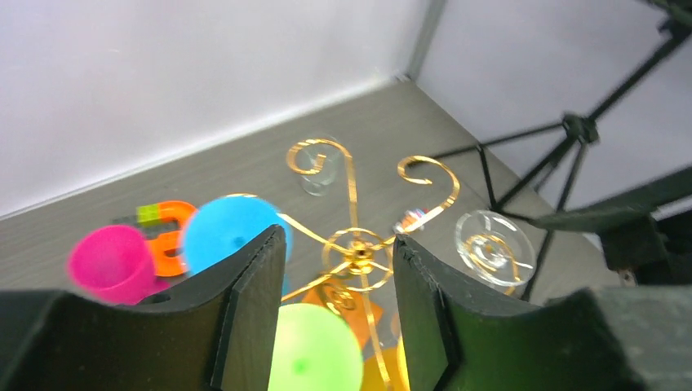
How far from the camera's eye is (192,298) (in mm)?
73

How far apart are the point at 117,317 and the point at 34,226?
0.741m

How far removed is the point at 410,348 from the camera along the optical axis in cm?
10.3

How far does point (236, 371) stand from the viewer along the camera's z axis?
80 millimetres

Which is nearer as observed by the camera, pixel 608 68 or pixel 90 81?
pixel 90 81

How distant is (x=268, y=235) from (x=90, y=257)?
41.8 centimetres

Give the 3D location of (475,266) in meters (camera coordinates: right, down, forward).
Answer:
(0.102, 0.055, 0.276)

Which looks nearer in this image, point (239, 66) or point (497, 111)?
point (239, 66)

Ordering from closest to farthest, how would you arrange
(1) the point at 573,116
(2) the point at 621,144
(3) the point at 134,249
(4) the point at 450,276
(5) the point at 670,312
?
(5) the point at 670,312
(4) the point at 450,276
(3) the point at 134,249
(1) the point at 573,116
(2) the point at 621,144

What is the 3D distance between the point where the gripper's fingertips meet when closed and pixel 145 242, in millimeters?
373

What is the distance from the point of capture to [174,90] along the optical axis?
630mm

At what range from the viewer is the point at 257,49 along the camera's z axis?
67.4 centimetres

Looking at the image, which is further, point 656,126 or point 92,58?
point 656,126

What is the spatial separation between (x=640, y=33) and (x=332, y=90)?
60.8 cm

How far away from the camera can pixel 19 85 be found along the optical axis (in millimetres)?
485

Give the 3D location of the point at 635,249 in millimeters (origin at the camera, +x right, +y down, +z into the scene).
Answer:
(251, 46, 302)

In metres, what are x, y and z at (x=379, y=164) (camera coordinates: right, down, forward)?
(0.077, -0.073, 0.795)

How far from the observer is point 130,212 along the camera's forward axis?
631 mm

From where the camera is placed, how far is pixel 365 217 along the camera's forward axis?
2.305ft

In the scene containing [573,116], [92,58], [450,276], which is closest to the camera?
[450,276]

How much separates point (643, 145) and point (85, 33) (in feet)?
3.094

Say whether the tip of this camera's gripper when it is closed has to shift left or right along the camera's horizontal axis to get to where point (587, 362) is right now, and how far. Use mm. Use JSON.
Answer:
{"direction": "right", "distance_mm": 28}

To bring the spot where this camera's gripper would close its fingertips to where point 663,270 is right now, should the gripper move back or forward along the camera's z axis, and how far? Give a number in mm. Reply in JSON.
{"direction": "forward", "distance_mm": 134}

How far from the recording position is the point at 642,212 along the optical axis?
29.1 centimetres

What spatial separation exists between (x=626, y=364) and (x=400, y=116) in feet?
2.976

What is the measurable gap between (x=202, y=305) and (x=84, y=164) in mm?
718

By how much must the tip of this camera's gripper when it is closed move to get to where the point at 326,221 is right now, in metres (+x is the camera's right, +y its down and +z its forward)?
(-0.033, 0.031, 0.534)
